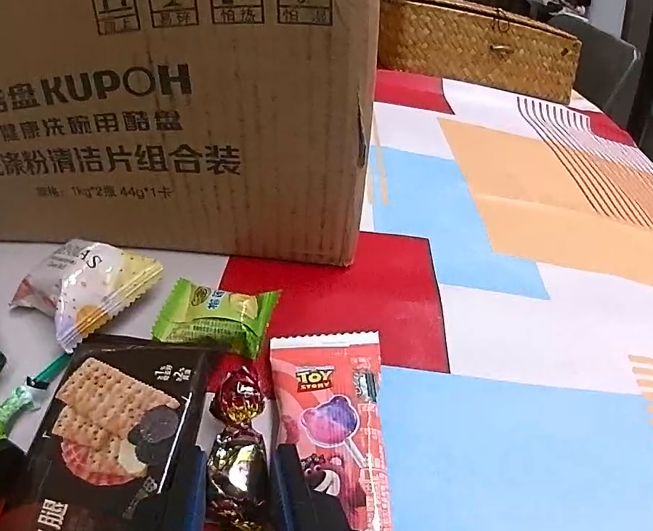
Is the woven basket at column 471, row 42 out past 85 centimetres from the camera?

no

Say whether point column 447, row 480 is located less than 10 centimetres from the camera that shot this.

no

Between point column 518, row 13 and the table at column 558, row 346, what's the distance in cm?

around 230.7 centimetres

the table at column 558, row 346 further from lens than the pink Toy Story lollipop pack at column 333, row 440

yes

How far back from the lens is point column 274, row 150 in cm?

around 16.4 centimetres

